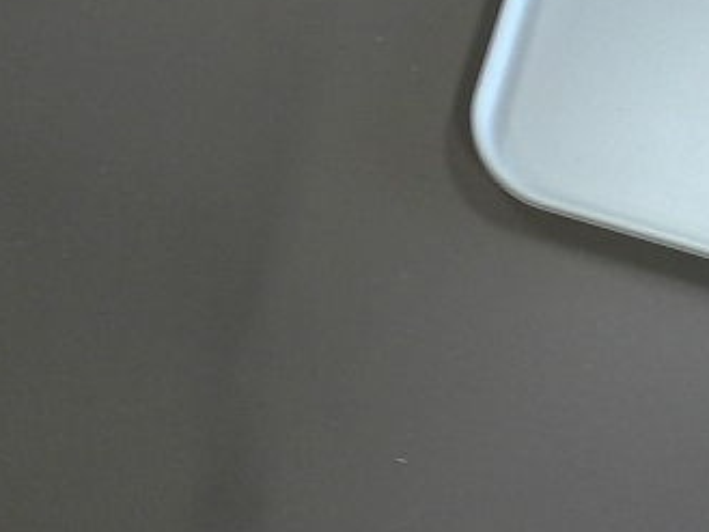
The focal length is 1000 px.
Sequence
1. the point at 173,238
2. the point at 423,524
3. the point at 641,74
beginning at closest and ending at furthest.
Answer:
1. the point at 423,524
2. the point at 173,238
3. the point at 641,74

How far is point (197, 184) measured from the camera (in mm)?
351

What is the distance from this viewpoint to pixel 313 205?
1.153 feet

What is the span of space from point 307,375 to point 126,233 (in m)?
0.077

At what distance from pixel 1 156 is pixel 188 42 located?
7.5cm

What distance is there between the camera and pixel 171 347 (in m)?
0.335

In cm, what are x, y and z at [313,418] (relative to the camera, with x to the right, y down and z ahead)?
(-1.3, 4.9, 33.1)

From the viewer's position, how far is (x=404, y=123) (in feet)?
1.188

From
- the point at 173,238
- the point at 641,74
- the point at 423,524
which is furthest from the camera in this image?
the point at 641,74

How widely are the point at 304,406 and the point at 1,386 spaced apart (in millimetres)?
94

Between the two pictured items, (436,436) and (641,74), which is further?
(641,74)

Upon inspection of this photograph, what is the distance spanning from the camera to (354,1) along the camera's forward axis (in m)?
0.375

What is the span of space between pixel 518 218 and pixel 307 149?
0.079m

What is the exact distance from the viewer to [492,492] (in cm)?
32.7

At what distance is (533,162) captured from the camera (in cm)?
35.8

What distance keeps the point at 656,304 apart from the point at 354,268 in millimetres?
107

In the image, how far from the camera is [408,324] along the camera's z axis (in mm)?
341

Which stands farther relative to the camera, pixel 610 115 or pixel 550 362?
pixel 610 115

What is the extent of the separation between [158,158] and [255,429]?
0.100 meters

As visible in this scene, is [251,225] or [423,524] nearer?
[423,524]

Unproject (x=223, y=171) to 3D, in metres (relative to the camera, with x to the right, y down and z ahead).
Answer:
(-0.045, -0.033, 0.353)

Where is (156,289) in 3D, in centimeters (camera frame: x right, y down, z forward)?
(-6.5, 0.8, 34.0)

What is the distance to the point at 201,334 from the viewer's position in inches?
13.26
